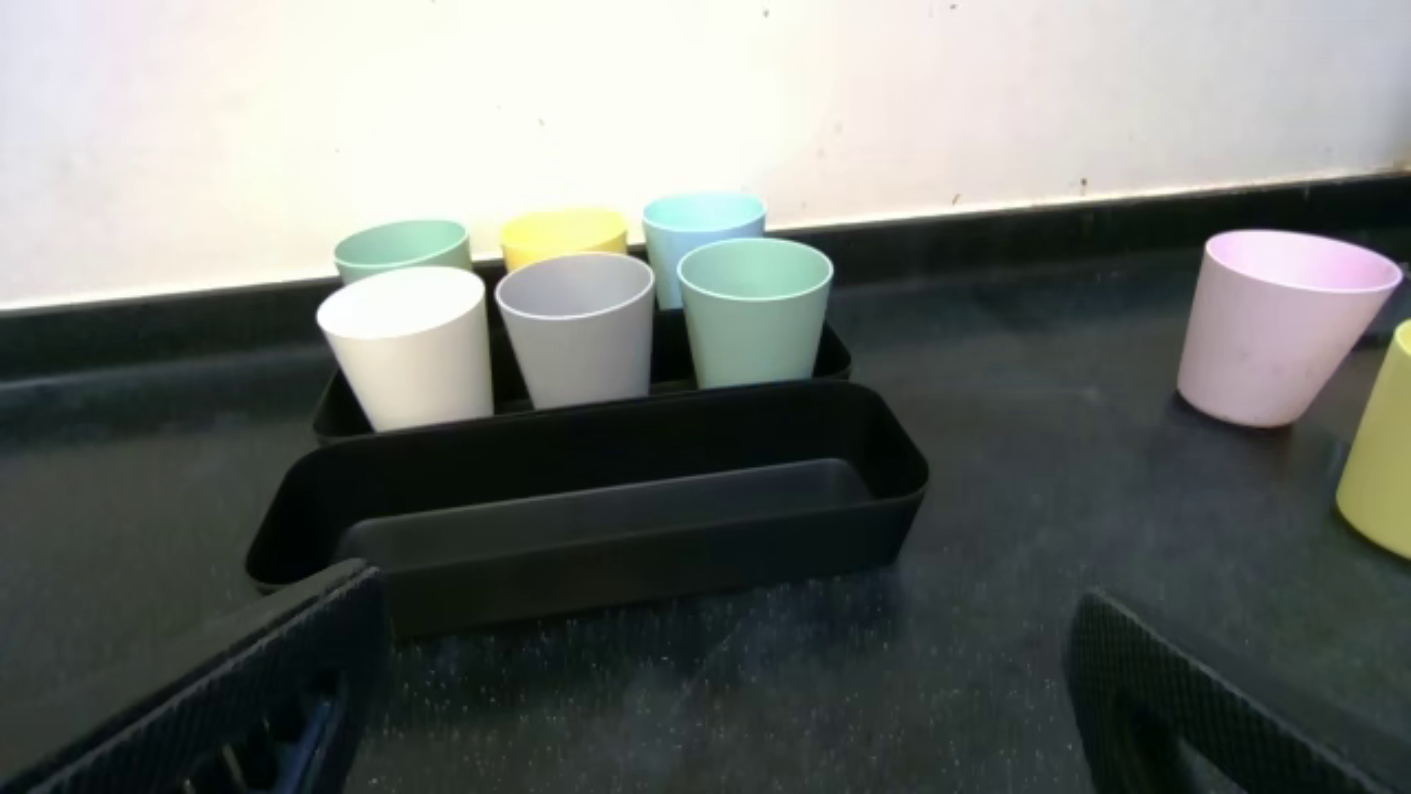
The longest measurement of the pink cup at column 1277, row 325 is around 4 in.
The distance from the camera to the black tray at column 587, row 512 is 13 in.
